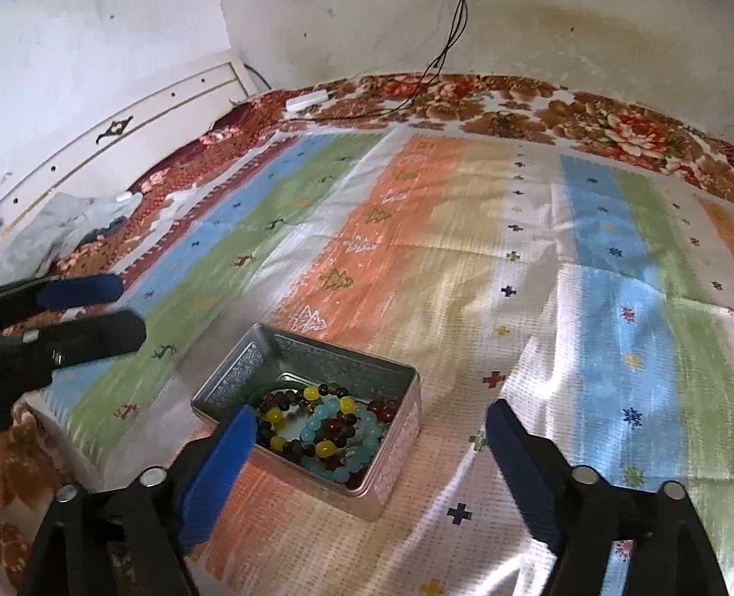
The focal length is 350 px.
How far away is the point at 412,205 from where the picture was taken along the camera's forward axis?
0.492 m

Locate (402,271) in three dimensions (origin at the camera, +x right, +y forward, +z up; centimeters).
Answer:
(4.0, 38.9, 3.0)

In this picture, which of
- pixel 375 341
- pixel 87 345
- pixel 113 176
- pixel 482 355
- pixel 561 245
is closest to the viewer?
pixel 87 345

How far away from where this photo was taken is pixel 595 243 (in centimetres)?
37.7

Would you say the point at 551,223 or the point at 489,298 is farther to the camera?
the point at 551,223

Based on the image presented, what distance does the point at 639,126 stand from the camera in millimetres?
596

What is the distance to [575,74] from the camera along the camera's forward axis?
70.1cm

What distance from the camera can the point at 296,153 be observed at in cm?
72.3

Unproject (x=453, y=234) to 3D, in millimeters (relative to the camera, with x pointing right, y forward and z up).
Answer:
(108, 424, 81)

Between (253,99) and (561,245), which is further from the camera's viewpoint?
(253,99)

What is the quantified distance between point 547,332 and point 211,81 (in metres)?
1.347

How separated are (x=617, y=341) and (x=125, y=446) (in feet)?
1.629

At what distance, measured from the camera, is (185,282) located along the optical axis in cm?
43.5

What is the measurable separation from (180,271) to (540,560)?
1.759 ft

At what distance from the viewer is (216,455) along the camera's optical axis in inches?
3.16

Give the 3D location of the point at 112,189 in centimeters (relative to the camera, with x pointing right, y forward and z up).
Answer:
(-75.3, 77.9, 33.4)

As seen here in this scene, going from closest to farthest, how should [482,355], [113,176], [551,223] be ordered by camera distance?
1. [482,355]
2. [551,223]
3. [113,176]

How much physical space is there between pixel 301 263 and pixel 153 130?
2.997 ft

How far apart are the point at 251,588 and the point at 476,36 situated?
3.973 feet

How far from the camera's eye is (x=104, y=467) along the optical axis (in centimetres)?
23.7

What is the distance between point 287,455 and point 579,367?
10.25 inches

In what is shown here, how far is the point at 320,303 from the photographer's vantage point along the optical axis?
371mm
